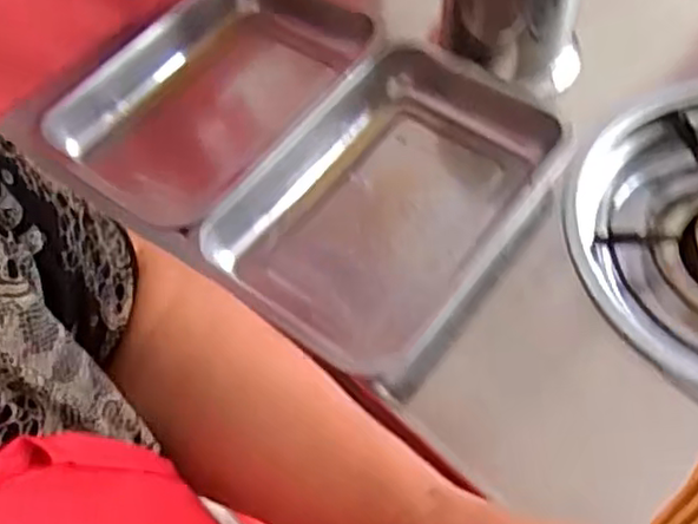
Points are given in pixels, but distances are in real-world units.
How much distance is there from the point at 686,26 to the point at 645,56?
5.6cm

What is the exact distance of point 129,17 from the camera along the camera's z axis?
2.684 feet

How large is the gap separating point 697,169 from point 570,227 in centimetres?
19.6

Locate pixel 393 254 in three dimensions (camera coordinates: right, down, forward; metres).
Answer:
(0.039, -0.007, 0.702)

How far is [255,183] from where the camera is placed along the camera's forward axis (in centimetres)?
69.4

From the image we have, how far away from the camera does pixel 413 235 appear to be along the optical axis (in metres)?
0.709

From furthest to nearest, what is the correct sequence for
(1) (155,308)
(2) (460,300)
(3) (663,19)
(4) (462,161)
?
1. (3) (663,19)
2. (4) (462,161)
3. (2) (460,300)
4. (1) (155,308)

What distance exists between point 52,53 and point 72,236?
0.537 m

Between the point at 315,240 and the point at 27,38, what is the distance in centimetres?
33.7

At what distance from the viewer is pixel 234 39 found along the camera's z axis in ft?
2.969

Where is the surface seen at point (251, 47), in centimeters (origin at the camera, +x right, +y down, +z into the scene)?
(-11.0, -24.3, 89.4)

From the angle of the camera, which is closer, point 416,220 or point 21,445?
point 21,445

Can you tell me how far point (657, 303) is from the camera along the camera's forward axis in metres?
0.762

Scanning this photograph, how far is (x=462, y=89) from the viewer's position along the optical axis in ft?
2.543

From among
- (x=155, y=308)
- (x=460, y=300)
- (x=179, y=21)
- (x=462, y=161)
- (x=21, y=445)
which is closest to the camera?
(x=21, y=445)

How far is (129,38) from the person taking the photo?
82.8 cm

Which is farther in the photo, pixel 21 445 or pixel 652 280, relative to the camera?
pixel 652 280

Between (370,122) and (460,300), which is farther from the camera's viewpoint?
(370,122)

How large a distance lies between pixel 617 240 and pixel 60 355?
568 millimetres

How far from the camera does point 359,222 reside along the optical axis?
0.720 meters

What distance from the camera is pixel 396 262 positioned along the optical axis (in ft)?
2.288

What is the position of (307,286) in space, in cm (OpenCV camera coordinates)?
(-3.6, 2.1, 68.6)

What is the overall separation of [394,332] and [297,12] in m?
0.397
